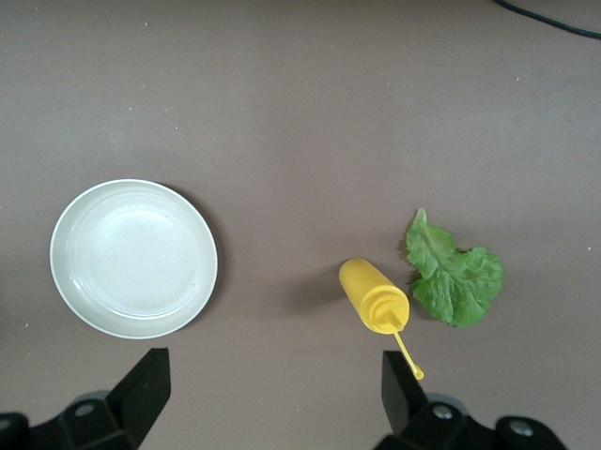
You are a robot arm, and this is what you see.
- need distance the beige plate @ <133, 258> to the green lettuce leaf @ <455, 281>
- That's roughly 16.4 inches.
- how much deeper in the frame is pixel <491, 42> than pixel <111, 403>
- Just about 13.1 inches.
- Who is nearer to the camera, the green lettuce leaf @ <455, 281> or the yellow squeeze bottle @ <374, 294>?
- Looks like the yellow squeeze bottle.
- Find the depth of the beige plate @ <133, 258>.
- About 18.0 inches.
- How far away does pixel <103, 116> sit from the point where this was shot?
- Somewhere near 17.2 inches.
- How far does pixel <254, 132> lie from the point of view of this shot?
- Roughly 17.6 inches from the viewpoint.
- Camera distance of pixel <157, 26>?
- 16.8 inches, roughly.
